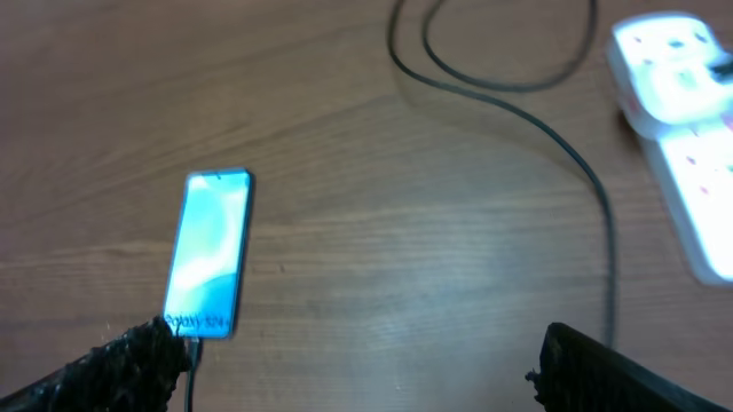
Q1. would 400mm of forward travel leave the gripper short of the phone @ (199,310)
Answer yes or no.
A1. No

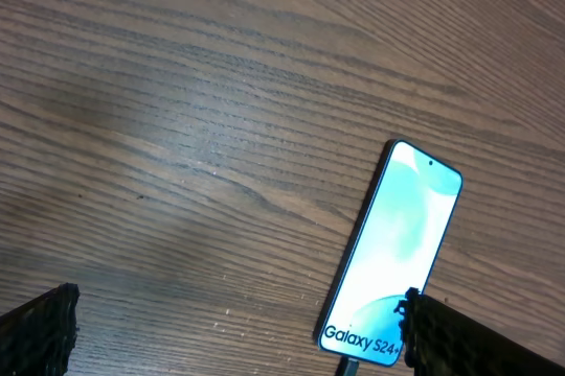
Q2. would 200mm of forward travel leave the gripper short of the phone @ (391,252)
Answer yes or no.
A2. No

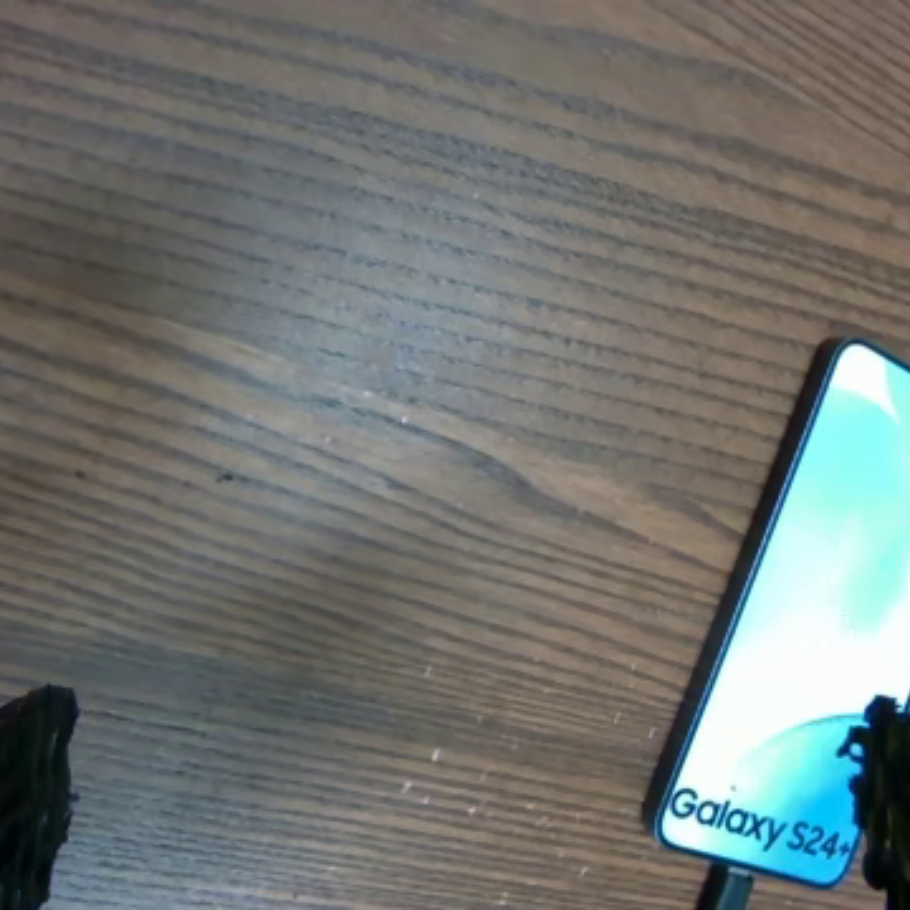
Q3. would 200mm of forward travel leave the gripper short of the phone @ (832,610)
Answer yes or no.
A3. No

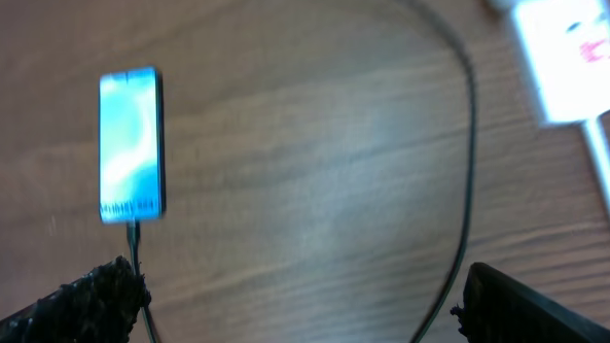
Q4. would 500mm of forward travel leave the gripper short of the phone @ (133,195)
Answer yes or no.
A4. No

